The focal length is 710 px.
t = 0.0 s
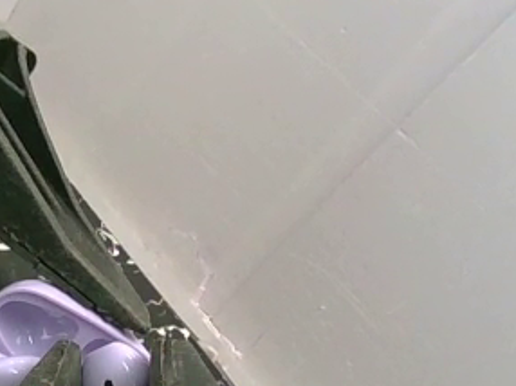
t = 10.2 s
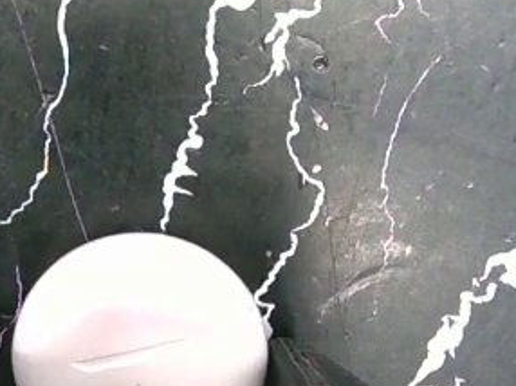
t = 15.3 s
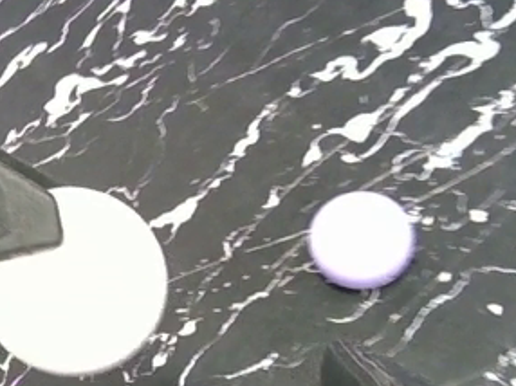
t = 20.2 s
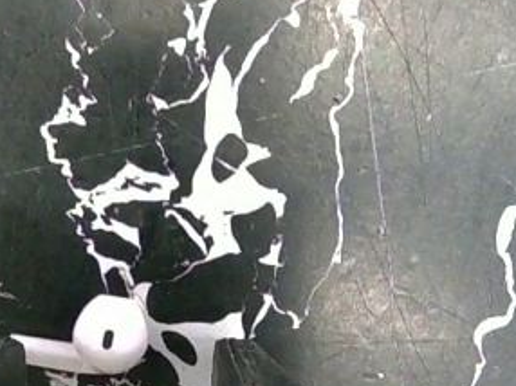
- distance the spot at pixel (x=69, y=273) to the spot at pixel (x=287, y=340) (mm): 50
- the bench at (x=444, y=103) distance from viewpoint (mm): 147
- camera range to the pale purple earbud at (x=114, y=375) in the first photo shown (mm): 142
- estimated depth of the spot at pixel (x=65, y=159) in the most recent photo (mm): 144
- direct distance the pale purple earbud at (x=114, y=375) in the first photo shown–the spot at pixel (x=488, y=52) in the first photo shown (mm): 468
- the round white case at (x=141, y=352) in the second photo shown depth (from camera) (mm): 128
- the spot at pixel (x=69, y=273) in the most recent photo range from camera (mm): 149
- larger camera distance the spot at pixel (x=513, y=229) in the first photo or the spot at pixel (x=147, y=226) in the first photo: spot at pixel (x=147, y=226) in the first photo
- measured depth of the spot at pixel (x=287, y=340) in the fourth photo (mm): 155
